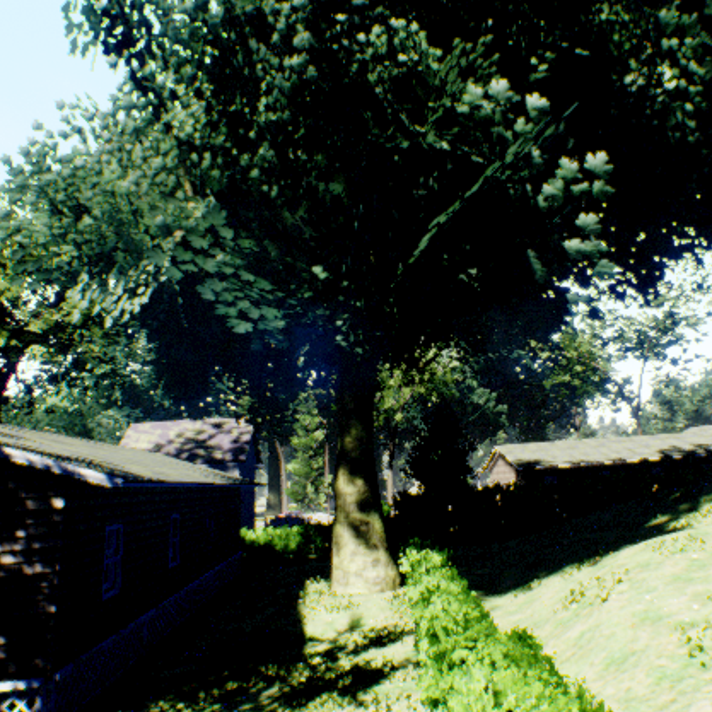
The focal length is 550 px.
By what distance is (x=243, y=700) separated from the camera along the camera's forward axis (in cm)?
1147

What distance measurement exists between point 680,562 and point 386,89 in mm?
12560

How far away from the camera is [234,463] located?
5001cm

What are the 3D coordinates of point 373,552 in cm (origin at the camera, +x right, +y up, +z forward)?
(72, -687, 1934)

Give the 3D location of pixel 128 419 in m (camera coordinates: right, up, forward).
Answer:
(-31.92, -8.99, 83.64)

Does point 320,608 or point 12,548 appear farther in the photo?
point 320,608

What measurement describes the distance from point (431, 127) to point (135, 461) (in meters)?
13.2

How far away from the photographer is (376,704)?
408 inches

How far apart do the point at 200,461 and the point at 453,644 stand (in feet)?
150

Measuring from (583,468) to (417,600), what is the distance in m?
39.5

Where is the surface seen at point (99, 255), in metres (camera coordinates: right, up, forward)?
(-7.88, 3.19, 18.31)

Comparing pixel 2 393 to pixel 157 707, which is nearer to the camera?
pixel 157 707

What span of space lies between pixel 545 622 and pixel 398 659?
3539 mm

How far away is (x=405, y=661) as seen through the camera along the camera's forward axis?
12.7 metres

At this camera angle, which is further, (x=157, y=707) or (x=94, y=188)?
(x=94, y=188)

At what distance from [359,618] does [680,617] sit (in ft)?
31.7

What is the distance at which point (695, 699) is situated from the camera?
6884mm

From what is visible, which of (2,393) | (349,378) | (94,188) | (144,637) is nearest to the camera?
(144,637)

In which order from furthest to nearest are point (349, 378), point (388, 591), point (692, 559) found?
1. point (349, 378)
2. point (388, 591)
3. point (692, 559)

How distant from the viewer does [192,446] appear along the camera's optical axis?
51.9 metres

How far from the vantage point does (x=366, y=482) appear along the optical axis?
20.2 m

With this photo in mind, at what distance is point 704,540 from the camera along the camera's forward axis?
13.1 m

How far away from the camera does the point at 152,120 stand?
13794 mm
